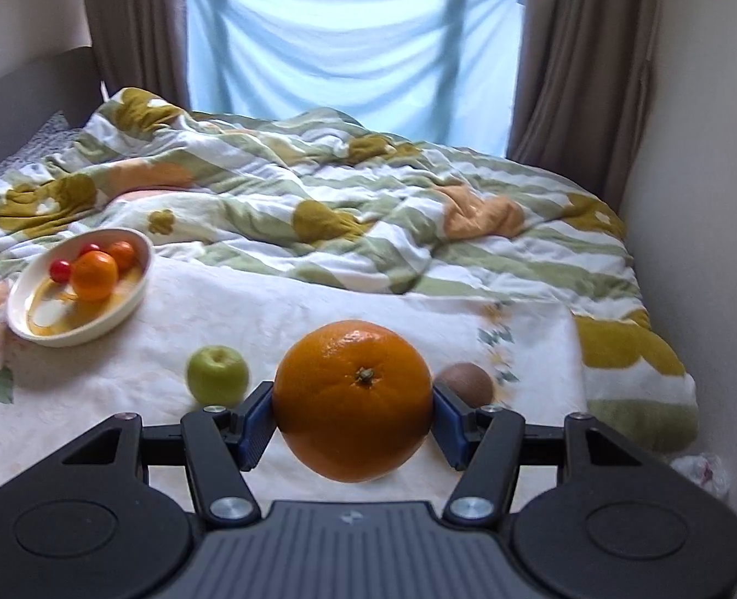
sensor-to-spot at pixel (268,144) distance	1037 millimeters.
the spot at pixel (362,22) depth from viewpoint	1195 millimeters.
distance from the spot at pixel (268,144) to the spot at pixel (653,163)	1099 millimeters.
